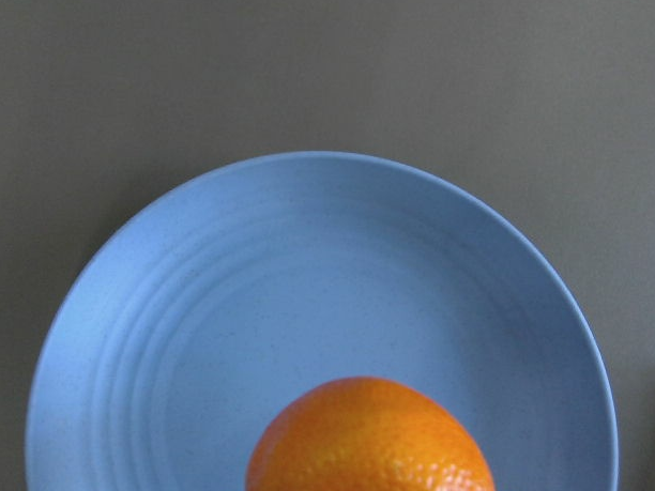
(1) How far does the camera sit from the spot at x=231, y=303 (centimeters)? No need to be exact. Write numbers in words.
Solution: Twenty-two centimetres
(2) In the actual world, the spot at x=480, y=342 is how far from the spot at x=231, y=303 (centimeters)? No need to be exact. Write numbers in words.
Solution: Eleven centimetres
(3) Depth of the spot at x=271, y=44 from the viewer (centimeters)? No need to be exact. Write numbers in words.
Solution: Twenty-three centimetres
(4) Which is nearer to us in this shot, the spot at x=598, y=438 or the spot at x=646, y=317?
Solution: The spot at x=598, y=438
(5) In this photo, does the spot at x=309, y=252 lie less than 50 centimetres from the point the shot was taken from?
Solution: Yes
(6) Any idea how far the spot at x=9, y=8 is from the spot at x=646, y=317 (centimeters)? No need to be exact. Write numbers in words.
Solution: Thirty-three centimetres
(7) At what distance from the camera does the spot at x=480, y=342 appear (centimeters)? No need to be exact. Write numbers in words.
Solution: Twenty-one centimetres
